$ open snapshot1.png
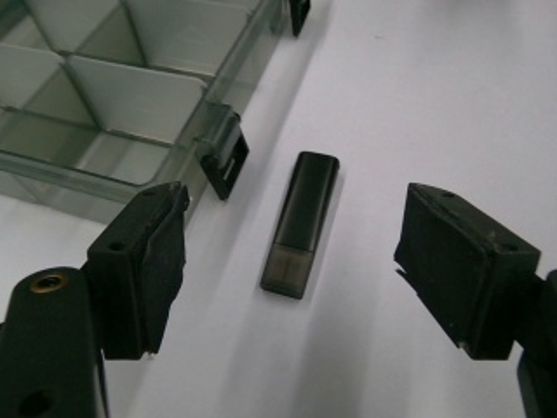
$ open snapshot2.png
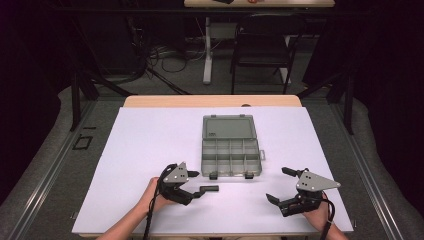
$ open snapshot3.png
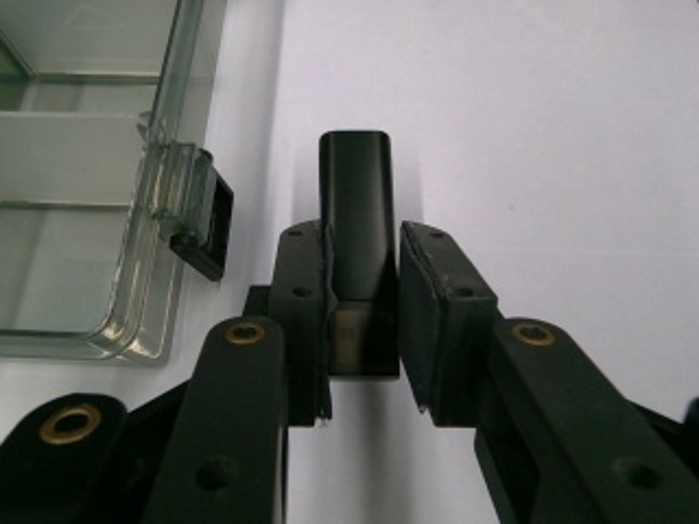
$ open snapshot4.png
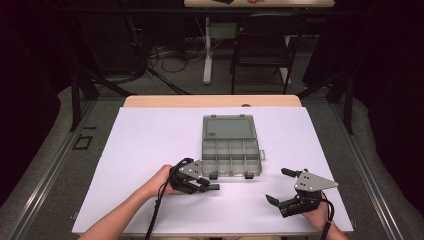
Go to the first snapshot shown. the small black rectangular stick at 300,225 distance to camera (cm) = 14.4
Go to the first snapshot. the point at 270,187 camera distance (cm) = 16.4
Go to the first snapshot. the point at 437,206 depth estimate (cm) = 8.5
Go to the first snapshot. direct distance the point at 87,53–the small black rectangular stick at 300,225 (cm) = 11.7
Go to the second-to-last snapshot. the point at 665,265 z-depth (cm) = 14.1
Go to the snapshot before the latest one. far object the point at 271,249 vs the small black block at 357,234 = point at 271,249
